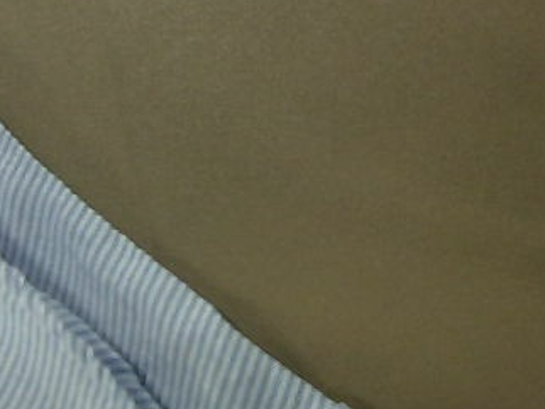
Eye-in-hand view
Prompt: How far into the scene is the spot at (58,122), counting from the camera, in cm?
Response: 19.3 cm.

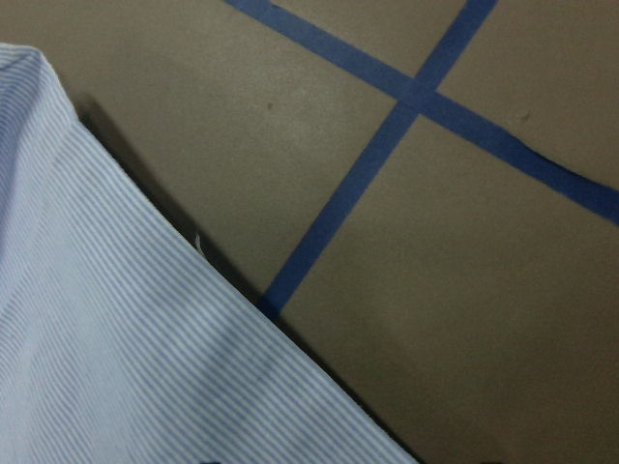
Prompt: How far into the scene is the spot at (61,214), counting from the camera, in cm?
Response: 20.8 cm.

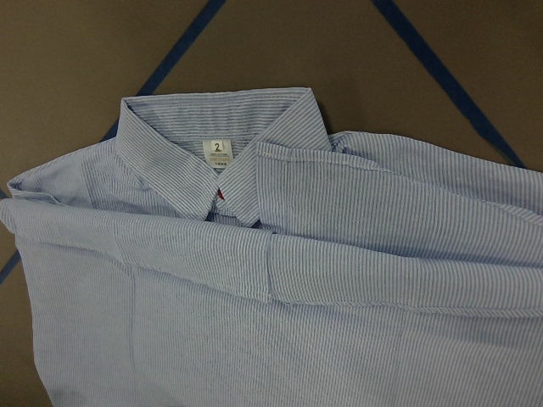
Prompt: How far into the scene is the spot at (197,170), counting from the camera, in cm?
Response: 32.7 cm.

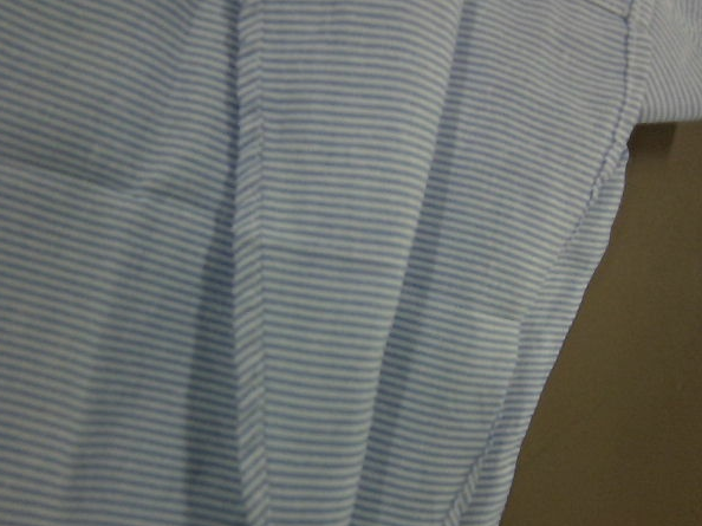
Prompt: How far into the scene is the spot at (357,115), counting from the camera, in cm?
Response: 14.3 cm.

